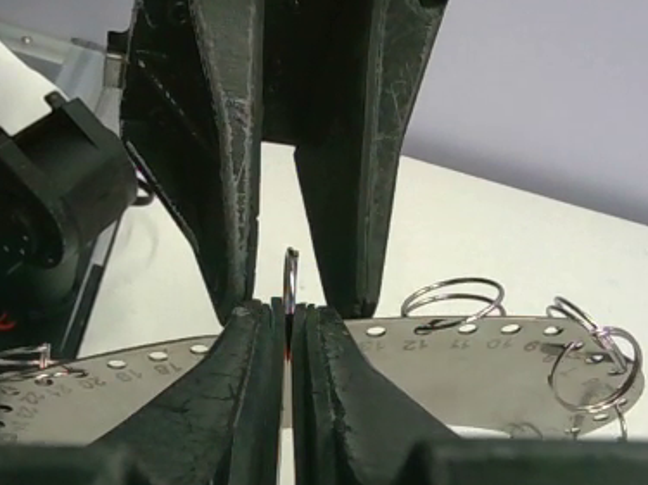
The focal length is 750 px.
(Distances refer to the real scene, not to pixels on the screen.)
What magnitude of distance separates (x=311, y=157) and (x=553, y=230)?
0.593 metres

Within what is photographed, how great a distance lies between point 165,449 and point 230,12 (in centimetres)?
10.7

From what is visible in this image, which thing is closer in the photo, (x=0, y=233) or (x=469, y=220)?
(x=0, y=233)

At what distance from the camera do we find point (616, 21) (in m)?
0.655

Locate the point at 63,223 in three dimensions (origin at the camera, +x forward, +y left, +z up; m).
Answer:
(0.396, 0.139, 0.010)

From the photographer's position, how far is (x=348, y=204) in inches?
6.73

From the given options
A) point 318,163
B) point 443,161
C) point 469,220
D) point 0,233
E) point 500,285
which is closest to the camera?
point 318,163

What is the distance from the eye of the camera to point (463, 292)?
649 millimetres

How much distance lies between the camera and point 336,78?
190 millimetres

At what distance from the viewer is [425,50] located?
177 millimetres

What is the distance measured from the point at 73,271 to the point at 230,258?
36.2cm

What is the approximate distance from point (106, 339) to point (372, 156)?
382 mm

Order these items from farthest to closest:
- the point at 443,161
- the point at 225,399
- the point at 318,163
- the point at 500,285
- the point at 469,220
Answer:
the point at 443,161, the point at 469,220, the point at 500,285, the point at 318,163, the point at 225,399

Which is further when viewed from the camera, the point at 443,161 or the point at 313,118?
the point at 443,161

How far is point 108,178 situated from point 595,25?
45.6cm

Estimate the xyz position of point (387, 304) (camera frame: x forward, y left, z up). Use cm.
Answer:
(61.3, -5.2, -5.0)

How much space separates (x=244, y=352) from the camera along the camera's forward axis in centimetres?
11.3

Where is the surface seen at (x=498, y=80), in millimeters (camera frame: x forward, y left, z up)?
(703, -163, 152)

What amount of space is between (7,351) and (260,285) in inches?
7.50

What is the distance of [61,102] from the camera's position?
1.378ft

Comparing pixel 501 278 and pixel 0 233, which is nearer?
pixel 0 233

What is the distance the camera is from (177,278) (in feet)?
1.828

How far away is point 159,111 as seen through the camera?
19.7 centimetres
